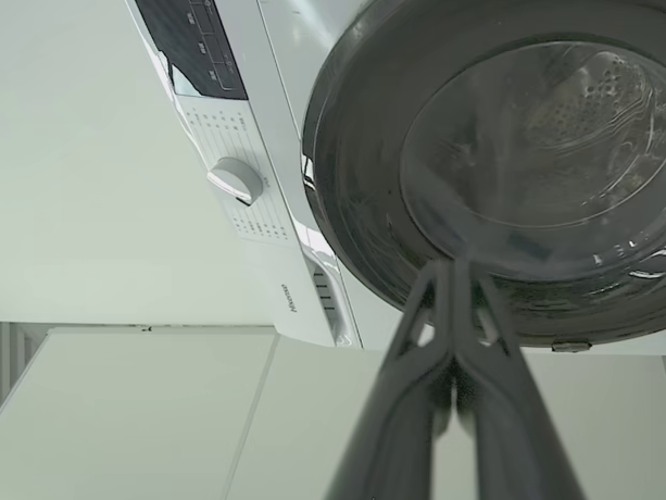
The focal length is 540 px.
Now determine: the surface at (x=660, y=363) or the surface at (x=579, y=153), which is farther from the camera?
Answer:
the surface at (x=660, y=363)
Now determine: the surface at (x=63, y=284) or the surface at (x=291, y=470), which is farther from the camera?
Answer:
the surface at (x=63, y=284)
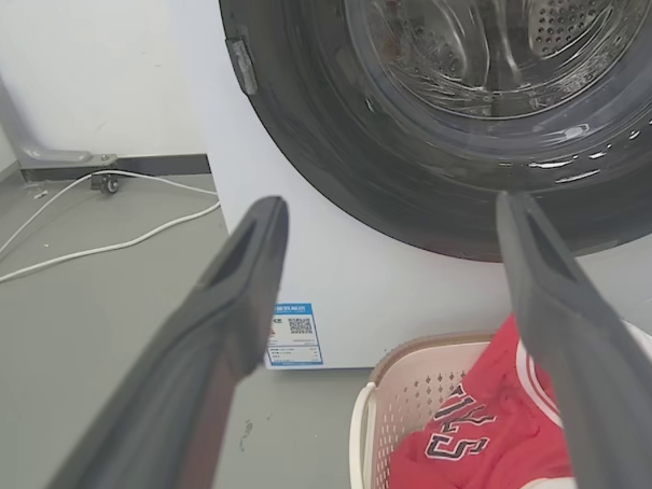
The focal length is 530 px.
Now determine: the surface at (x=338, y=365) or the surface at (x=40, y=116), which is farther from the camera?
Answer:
the surface at (x=40, y=116)
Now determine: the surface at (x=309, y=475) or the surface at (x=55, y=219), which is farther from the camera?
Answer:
the surface at (x=55, y=219)
